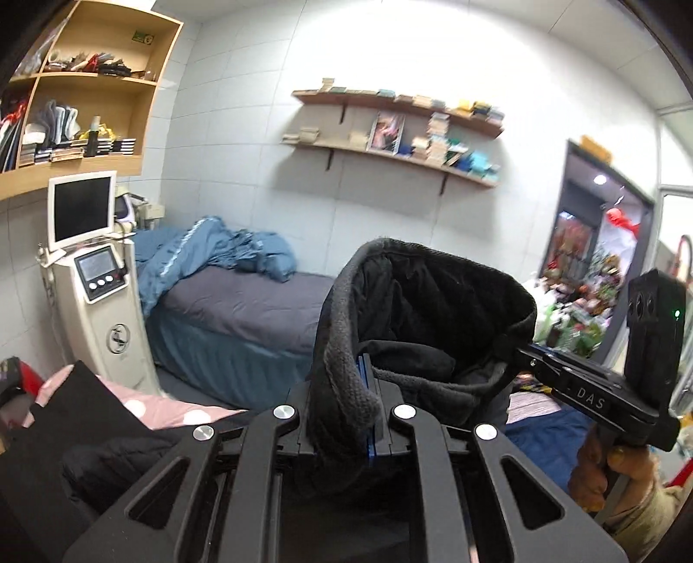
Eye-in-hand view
3D dist the spot at 153,163 to the spot at 531,316 (metres): 2.67
the spot at 228,114 depth from viewpoint (metres): 1.61
depth to the spot at 367,146 (metres): 1.36
the spot at 281,227 or the spot at 294,352 nearer camera: spot at 294,352
